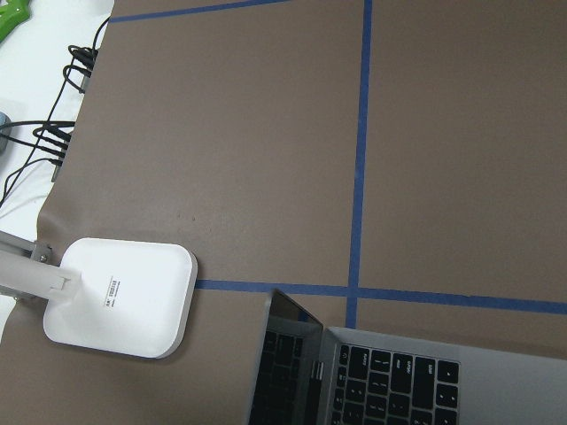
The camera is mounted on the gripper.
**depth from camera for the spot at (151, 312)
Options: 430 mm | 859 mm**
430 mm

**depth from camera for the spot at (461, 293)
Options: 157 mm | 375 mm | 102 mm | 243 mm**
375 mm

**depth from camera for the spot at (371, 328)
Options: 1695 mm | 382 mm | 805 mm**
382 mm

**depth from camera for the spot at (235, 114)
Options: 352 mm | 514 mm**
514 mm

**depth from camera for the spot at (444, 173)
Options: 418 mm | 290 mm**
418 mm

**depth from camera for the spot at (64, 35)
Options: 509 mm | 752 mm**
752 mm

